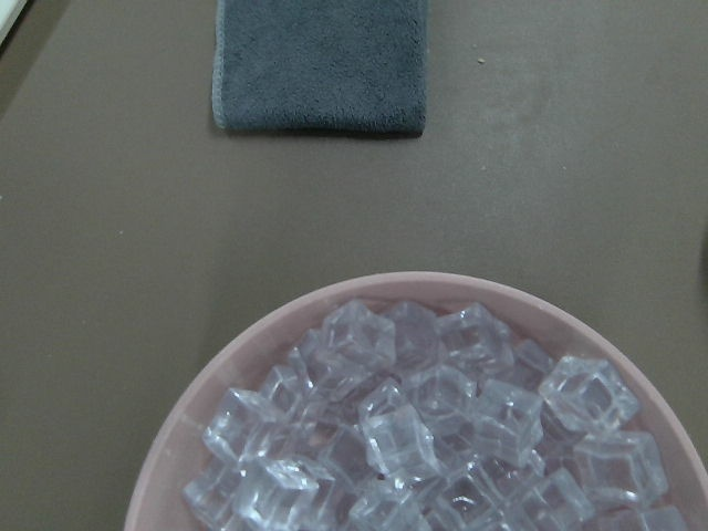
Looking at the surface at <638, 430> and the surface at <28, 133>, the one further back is the surface at <28, 133>.
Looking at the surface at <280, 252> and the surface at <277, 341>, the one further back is the surface at <280, 252>.
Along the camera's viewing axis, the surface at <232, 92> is 29.3 centimetres out.
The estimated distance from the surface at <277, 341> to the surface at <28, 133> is 22.2 centimetres.
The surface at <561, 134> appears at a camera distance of 30.2 centimetres.
